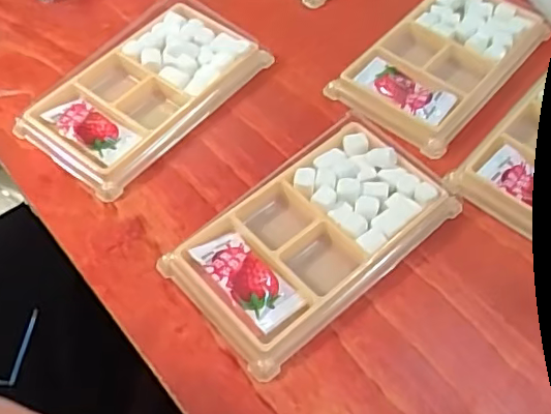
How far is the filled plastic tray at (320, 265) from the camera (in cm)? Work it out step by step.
Endpoints: (218, 335), (416, 160)
Real span ≈ 13.2 cm
Apparent span = √((416 - 218)² + (335 - 160)²) = 264 px
Focal length ≈ 610 px
Depth = focal length · real span / apparent span = 610 · 13.2 / 264 = 30.5 cm
